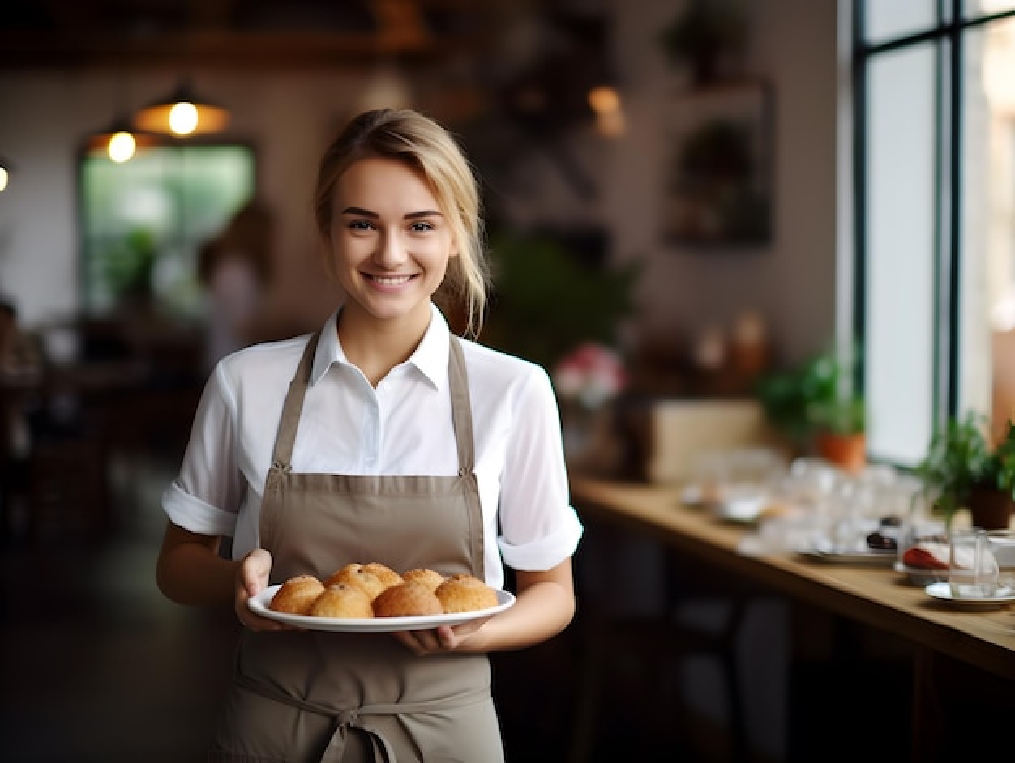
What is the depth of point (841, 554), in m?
2.834
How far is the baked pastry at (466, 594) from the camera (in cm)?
170.6
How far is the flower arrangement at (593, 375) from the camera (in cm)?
425.4
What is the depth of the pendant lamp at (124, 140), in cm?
418.4
